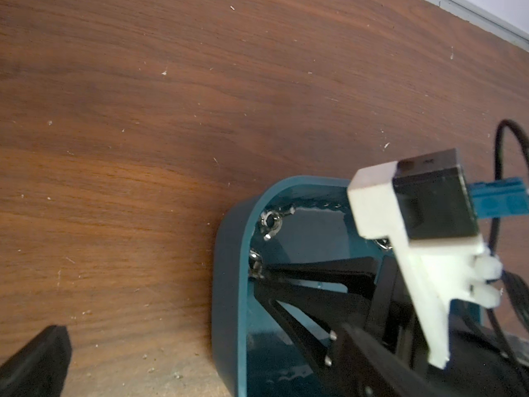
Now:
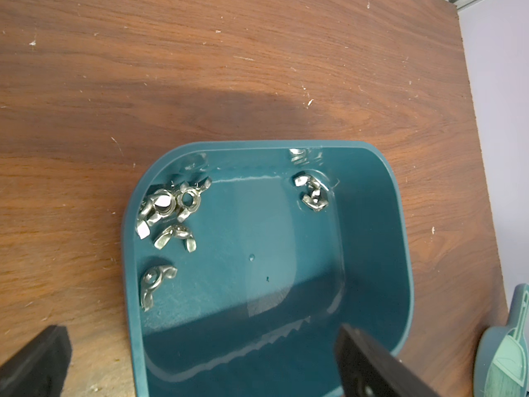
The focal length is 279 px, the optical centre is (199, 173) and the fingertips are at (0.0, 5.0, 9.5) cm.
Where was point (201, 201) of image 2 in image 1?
[282, 224]
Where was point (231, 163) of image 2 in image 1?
[314, 195]
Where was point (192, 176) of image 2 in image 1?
[280, 201]
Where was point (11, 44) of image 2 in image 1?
[149, 73]
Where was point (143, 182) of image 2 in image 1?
[262, 201]
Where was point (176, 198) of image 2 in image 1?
[265, 219]
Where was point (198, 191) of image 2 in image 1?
[281, 215]
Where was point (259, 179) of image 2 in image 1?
[333, 212]
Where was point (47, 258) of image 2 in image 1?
[154, 254]
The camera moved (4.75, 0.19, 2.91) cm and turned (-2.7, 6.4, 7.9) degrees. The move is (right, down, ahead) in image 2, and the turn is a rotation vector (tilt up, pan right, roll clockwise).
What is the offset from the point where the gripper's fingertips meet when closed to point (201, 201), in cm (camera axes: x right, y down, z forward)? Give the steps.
Match in image 1: (282, 224)
Lens distortion: small
Corrected for the turn = (282, 224) rotated by (2.7, -6.4, -7.9) degrees = (254, 200)
Disparity in x = 254 - 201 = 53 px
Pixels from centre = 254 - 199 = 55 px
Depth = (focal length · move right - pixels from centre · move ahead) / disparity = (279 · 4.75 - 55 · 2.91) / 53 = (1325.25 - 160.05) / 53 = 1165.2 / 53 = 22.0 cm
Right of the camera ≈ 0.1 cm
Down from the camera ≈ 2.0 cm
Offset = (right, down, depth) - fingertips = (0.1, 2.0, 22.0) - (0.0, 5.0, 9.5) = (0.1, -3.0, 12.5) cm
Between the fingers? no
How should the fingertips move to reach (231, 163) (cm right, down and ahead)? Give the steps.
Match in image 1: (314, 195)
Lens distortion: small
Corrected for the turn = (314, 195) rotated by (2.7, -6.4, -7.9) degrees = (280, 168)
Disparity in x = 280 - 231 = 49 px
Pixels from centre = 280 - 199 = 81 px
Depth = (focal length · move right - pixels from centre · move ahead) / disparity = (279 · 4.75 - 81 · 2.91) / 49 = (1325.25 - 235.71) / 49 = 1089.54 / 49 = 22.2 cm
Right of the camera = (x - centre x) · depth / focal length = (231 - 199) · 22.2 / 279 = 2.5 cm
Down from the camera = (y - centre y) · depth / focal length = (163 - 173) · 22.2 / 279 = -0.8 cm
Offset = (right, down, depth) - fingertips = (2.5, -0.8, 22.2) - (0.0, 5.0, 9.5) = (2.5, -5.8, 12.7) cm
Between the fingers? no
